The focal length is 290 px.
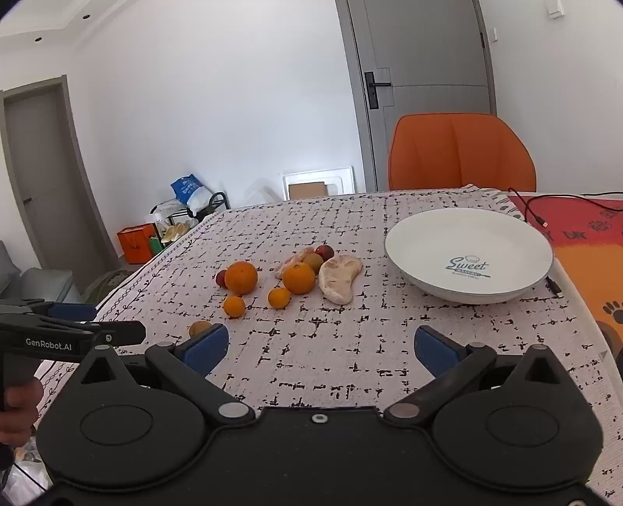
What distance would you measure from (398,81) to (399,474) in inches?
71.86

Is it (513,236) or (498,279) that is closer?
(498,279)

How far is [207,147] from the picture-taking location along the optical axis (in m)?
1.88

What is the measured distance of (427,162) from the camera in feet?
2.50

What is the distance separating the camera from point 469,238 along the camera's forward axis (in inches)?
14.10

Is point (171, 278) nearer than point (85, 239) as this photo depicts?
Yes

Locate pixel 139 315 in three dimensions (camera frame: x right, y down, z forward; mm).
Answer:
(-250, 82, 341)

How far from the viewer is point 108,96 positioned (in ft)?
5.65

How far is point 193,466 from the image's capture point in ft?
0.12

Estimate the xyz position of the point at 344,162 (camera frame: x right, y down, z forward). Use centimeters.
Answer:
(15.1, -60.1, 177.0)

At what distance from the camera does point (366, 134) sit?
1.65 metres

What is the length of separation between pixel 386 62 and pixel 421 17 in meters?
0.39

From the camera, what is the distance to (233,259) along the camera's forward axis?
43.3 cm

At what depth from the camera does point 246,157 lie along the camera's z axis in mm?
1876

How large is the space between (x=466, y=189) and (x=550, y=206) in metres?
0.19

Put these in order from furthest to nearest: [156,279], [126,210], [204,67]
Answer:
[126,210], [204,67], [156,279]

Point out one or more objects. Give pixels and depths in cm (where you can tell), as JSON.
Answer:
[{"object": "brownish round fruit", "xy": [199, 327]}, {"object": "orange chair", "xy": [461, 149], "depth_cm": 77.1}, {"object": "white bowl", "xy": [468, 252], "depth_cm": 33.9}, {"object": "black cable", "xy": [540, 220]}]

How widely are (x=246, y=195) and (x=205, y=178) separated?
0.36 m
